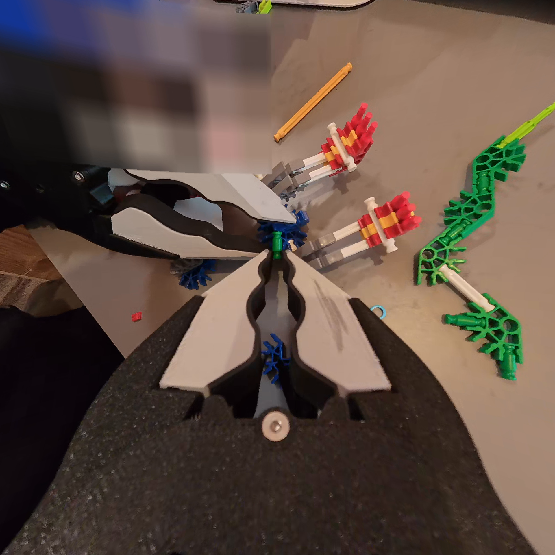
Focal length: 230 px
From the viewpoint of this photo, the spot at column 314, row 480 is 4.4 centimetres away.
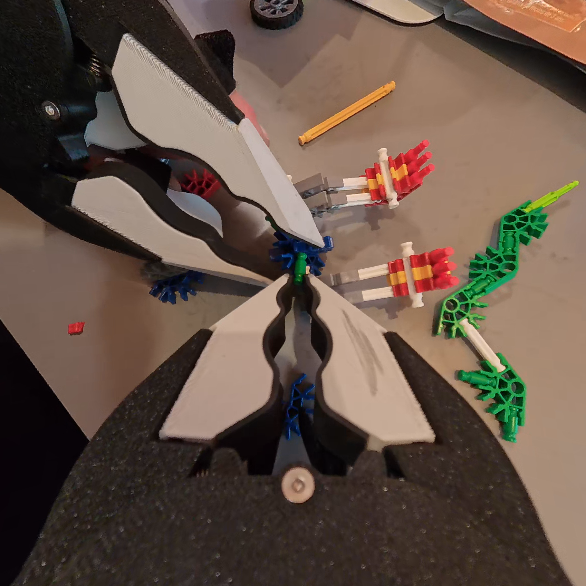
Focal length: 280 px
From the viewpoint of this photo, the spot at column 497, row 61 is 22.3 centimetres away.
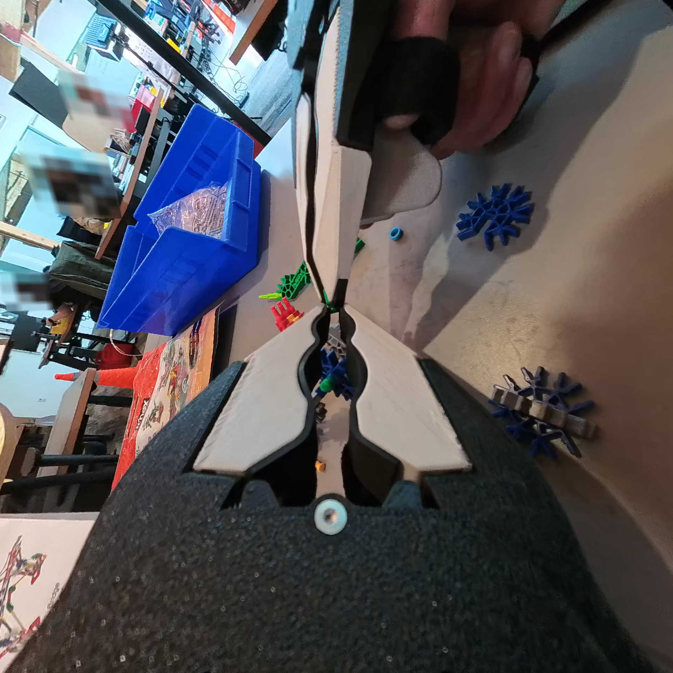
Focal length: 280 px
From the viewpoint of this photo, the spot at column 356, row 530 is 5.0 centimetres away.
